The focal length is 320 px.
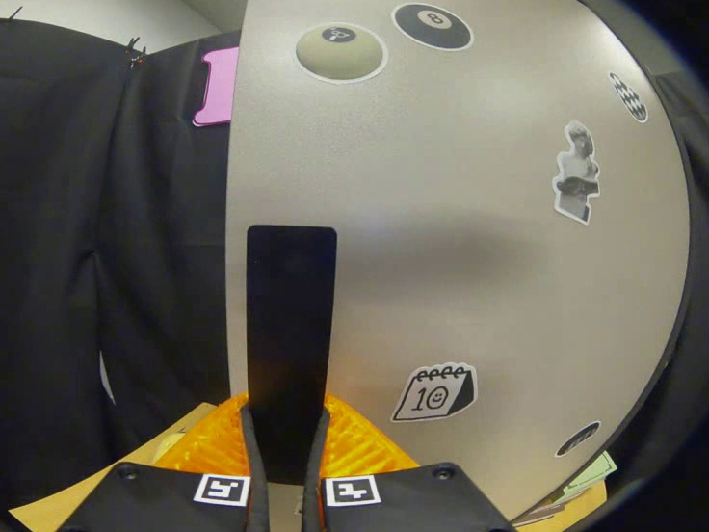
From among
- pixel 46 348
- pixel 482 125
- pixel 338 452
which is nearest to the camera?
pixel 338 452

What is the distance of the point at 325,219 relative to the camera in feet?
0.405

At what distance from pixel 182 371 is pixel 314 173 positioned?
622mm

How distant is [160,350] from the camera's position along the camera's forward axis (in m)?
0.522

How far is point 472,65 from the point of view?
4.45 inches

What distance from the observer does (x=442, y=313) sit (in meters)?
0.131

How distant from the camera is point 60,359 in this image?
0.382m

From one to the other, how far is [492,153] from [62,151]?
1.894ft

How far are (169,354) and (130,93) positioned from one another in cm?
61.0

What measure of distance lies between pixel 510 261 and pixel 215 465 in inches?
5.73

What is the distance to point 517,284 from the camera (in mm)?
131

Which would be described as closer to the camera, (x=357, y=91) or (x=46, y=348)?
(x=357, y=91)

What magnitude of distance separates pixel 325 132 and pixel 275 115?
2.4 centimetres

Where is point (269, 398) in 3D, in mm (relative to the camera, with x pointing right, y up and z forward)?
(-30, -58, 103)

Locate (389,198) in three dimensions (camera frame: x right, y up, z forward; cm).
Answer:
(1.5, 3.1, 12.3)

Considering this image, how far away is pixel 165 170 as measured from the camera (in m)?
0.445

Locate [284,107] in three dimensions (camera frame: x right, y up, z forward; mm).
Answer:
(-27, 79, 115)

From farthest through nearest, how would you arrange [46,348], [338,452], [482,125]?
[46,348] → [482,125] → [338,452]

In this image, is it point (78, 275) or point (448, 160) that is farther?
point (78, 275)

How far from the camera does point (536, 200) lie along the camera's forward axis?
124 mm

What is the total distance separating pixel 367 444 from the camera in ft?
0.295

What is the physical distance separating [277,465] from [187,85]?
61.6 cm
